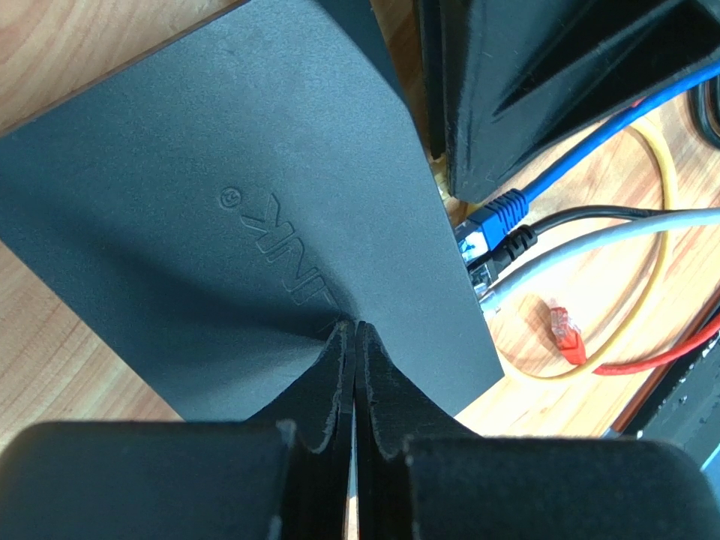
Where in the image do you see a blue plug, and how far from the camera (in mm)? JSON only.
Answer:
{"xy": [493, 214], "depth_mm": 172}

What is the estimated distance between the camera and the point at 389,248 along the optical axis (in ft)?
0.48

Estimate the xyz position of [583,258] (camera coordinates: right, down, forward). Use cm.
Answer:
(10.7, -0.6, 23.3)

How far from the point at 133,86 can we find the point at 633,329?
277 mm

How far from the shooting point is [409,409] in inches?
3.23

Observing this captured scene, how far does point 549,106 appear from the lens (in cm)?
12.7

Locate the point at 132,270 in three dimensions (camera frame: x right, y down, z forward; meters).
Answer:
(-0.055, 0.000, 0.116)

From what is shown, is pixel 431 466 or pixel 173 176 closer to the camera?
pixel 431 466

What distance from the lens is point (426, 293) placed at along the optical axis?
159 mm

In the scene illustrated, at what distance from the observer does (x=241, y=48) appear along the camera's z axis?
0.11 m

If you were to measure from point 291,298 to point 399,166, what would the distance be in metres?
0.05

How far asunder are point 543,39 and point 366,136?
0.155 ft

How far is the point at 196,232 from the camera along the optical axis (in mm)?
119

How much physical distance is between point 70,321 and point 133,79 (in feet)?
0.24

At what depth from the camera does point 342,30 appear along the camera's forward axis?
117mm

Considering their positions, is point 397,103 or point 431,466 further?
point 397,103

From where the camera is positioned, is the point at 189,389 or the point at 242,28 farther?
the point at 189,389

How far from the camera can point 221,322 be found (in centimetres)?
13.1
